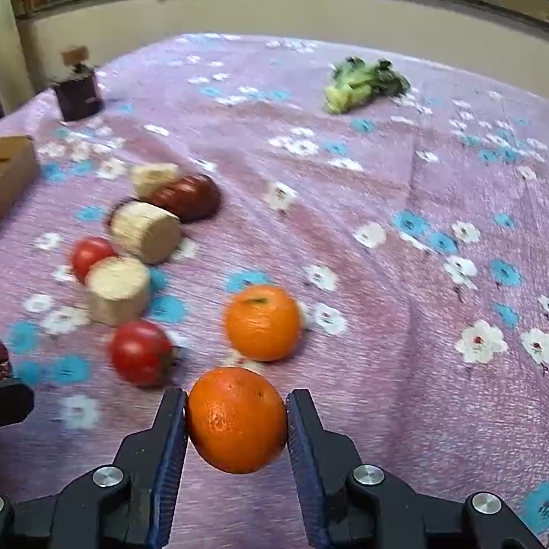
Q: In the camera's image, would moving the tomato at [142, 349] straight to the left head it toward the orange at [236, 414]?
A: no
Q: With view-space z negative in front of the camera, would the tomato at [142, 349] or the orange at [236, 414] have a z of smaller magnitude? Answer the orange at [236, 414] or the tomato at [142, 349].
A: the orange
